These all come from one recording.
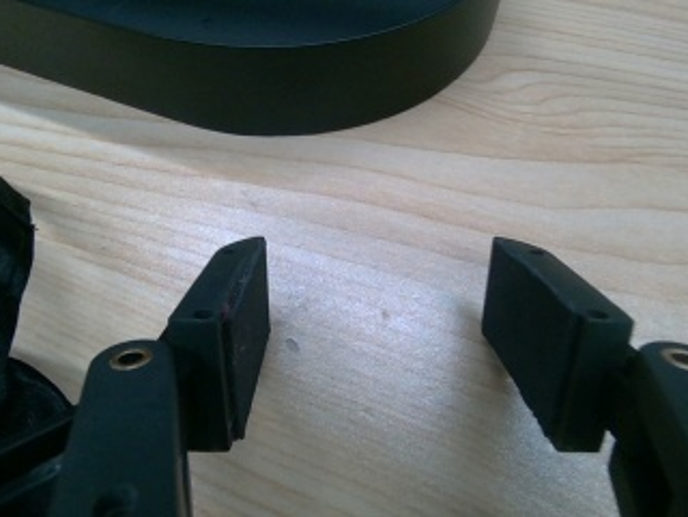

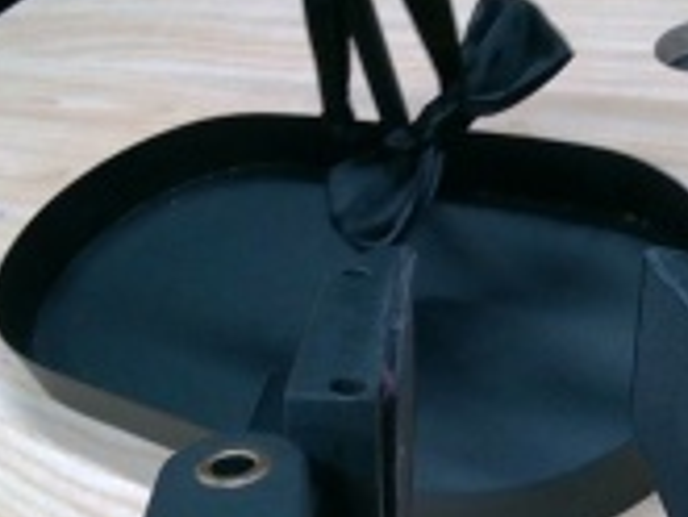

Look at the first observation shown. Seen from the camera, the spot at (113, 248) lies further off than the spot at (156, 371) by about 6 cm.
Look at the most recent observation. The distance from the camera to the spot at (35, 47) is 66 cm.
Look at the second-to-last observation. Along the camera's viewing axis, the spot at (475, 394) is 10 cm out.
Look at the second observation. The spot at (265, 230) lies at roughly 40 cm from the camera.
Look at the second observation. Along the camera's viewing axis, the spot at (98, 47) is 62 cm out.
